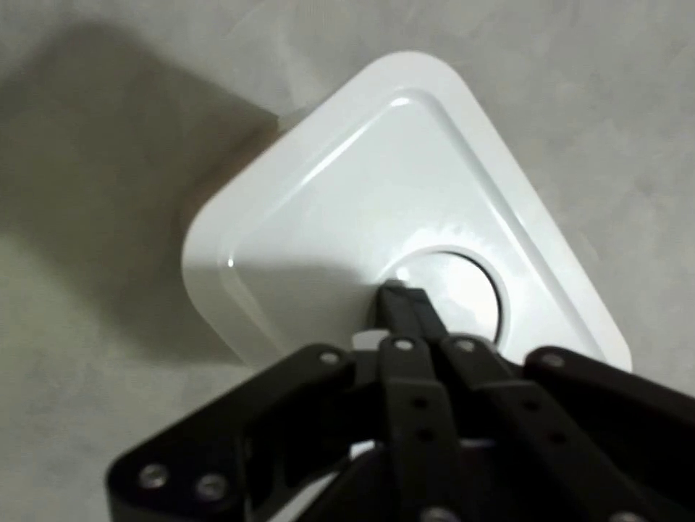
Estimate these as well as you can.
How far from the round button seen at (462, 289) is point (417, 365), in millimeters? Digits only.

71

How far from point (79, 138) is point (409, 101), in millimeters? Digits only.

190

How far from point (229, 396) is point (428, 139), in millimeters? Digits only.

103

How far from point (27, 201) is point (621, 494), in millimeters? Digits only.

284

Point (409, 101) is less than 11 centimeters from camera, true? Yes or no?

no

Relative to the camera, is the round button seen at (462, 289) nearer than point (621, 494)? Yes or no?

no

